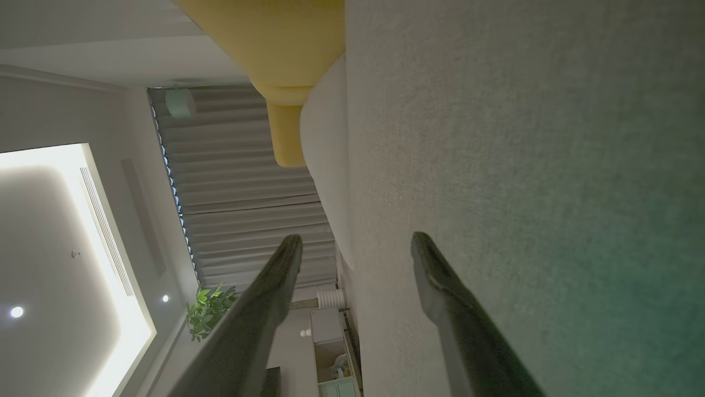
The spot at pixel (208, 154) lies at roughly 3.43m from the camera.
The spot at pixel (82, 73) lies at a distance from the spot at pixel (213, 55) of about 1.17m.
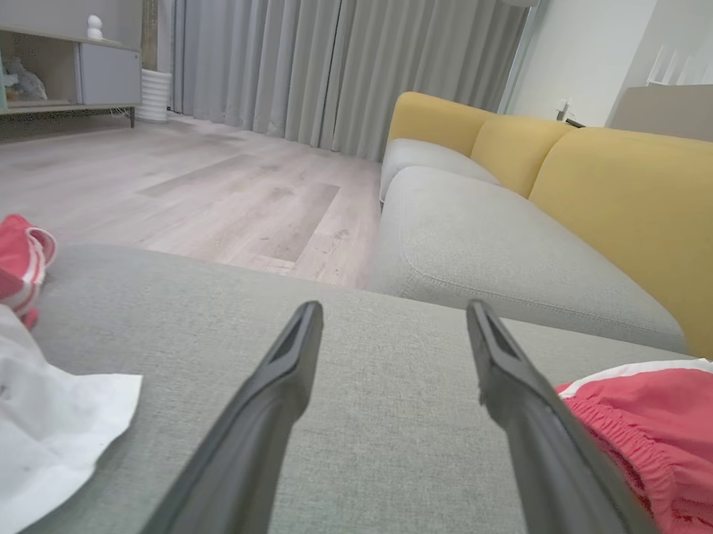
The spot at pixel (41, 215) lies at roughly 1.20m from the camera.
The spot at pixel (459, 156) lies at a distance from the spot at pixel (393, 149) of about 0.40m.
